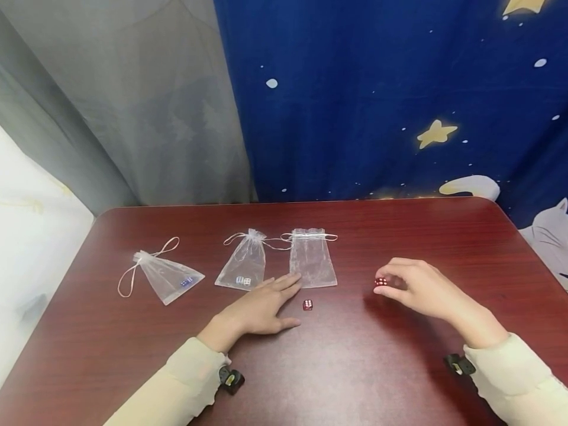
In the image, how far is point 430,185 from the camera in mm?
680

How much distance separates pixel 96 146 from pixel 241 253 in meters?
0.43

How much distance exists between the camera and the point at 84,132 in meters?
0.61

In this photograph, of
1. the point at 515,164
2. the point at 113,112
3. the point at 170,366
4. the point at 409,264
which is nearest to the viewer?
the point at 170,366

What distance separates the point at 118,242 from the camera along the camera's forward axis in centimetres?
62.7

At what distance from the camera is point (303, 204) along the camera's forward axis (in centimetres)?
71.1

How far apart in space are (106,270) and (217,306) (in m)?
0.25

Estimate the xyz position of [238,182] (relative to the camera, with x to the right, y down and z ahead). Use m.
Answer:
(-0.105, -0.079, 0.648)

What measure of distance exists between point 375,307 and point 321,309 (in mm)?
104

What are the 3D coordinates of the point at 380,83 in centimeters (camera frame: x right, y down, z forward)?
(15.9, -23.7, 46.1)

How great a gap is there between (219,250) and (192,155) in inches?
9.00

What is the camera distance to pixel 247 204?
71.8 centimetres

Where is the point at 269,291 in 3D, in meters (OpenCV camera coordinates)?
(-0.025, 0.152, 0.489)

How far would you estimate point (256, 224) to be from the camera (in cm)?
66.2

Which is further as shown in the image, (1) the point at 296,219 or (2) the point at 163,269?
(1) the point at 296,219

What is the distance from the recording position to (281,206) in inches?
27.95

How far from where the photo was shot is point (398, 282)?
470 mm

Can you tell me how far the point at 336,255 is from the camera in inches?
23.50

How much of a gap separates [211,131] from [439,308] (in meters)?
0.51

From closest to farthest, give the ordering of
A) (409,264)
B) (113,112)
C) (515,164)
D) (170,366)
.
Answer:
(170,366) < (409,264) < (113,112) < (515,164)

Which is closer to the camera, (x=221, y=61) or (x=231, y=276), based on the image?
(x=221, y=61)

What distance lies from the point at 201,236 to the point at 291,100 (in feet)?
1.22

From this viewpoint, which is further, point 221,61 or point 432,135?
point 432,135
